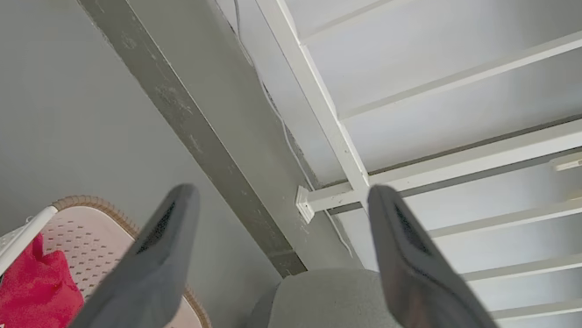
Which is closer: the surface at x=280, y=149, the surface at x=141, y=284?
The surface at x=141, y=284.

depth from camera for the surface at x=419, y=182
About 0.974 m.

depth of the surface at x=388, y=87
About 1.076 m.

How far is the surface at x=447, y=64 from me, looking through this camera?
About 1.028 m.

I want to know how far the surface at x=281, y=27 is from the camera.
About 0.781 m.

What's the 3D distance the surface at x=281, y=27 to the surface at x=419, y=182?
About 0.462 m.

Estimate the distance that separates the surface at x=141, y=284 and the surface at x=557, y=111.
About 1.192 m.

